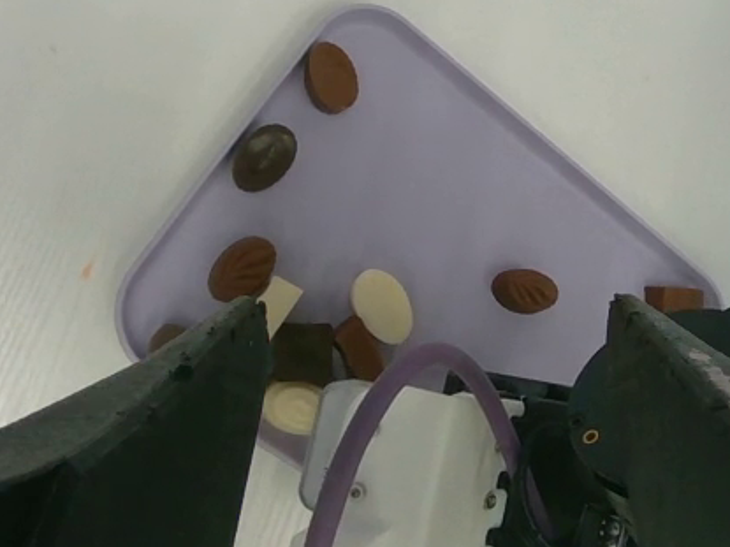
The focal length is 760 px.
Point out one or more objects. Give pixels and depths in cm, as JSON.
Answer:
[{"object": "lilac tray", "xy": [461, 171], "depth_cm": 41.7}]

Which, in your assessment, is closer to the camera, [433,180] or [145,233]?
[145,233]

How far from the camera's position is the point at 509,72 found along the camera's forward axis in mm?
431

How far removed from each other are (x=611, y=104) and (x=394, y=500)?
1.023 ft

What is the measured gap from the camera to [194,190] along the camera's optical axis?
1.203 feet

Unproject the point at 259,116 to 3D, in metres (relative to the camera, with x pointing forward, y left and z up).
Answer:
(0.383, 0.052, 0.079)

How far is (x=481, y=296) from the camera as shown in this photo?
1.365 ft

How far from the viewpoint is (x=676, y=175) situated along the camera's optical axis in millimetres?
467

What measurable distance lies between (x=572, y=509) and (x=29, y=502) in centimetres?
22.3

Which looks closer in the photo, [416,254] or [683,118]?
[416,254]

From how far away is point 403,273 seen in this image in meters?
0.402

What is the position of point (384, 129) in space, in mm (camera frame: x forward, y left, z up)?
(403, -11, 77)

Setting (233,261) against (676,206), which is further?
(676,206)

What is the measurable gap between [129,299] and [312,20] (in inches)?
6.63

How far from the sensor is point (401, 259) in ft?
1.320

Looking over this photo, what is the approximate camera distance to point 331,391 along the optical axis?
252 mm

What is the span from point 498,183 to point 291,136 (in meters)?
0.125

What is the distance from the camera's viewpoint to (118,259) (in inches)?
14.16
